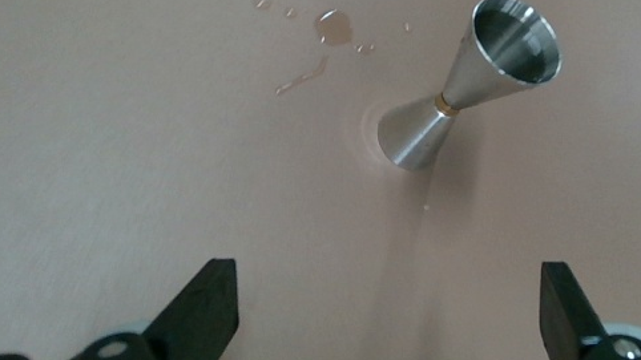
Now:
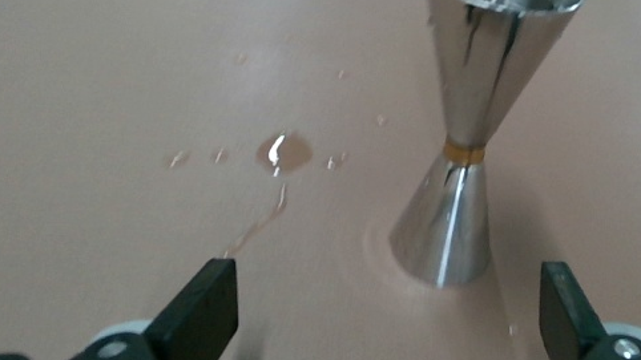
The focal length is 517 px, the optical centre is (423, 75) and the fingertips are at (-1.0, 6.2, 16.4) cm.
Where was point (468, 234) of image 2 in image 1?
[426, 147]
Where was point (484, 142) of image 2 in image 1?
[461, 108]
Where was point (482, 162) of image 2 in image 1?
[455, 115]
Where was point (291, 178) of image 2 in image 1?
[332, 51]
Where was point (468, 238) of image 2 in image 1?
[425, 149]
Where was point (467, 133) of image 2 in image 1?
[454, 98]
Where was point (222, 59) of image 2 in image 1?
out of view
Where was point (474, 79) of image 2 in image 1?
[476, 71]
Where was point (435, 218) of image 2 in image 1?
[411, 129]
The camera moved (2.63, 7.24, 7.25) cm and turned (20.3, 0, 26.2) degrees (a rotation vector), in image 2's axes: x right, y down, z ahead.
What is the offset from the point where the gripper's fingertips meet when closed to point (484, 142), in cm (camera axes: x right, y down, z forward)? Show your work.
Same point in image 1: (461, 108)
Lens distortion: small
With the camera's turn undone = (461, 108) rotated by (-20.3, 0, -26.2) degrees = (520, 275)
Shift in y = 275 − 142 = 133 px
Pixels from centre = 275 − 75 = 200 px
Depth = (focal length × move down − pixels from centre × move ahead) / shift = (517 × 7.24 − 200 × 7.25) / 133 = (3743.08 − 1450) / 133 = 2293.08 / 133 = 17.2 cm
Right of the camera = (x − centre x) × depth / focal length = (484 − 423) × 17.2 / 517 = 2.0 cm
Down from the camera = (y − centre y) × depth / focal length = (142 − 75) × 17.2 / 517 = 2.2 cm
Offset = (right, down, depth) − fingertips = (2.0, 2.2, 17.2) − (-1.0, 6.2, 16.4) = (3.0, -4.0, 0.8) cm
Between the fingers? no
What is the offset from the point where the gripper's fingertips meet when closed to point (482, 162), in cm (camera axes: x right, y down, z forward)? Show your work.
Same point in image 1: (455, 115)
Lens distortion: small
With the camera's turn undone = (455, 115) rotated by (-20.3, 0, -26.2) degrees = (518, 285)
Shift in y = 285 − 162 = 123 px
Pixels from centre = 285 − 75 = 210 px
Depth = (focal length × move down − pixels from centre × move ahead) / shift = (517 × 7.24 − 210 × 7.25) / 123 = (3743.08 − 1522.5) / 123 = 2220.58 / 123 = 18.1 cm
Right of the camera = (x − centre x) × depth / focal length = (482 − 423) × 18.1 / 517 = 2.1 cm
Down from the camera = (y − centre y) × depth / focal length = (162 − 75) × 18.1 / 517 = 3.0 cm
Offset = (right, down, depth) − fingertips = (2.1, 3.0, 18.1) − (-1.0, 6.2, 16.4) = (3.1, -3.2, 1.7) cm
Between the fingers? no
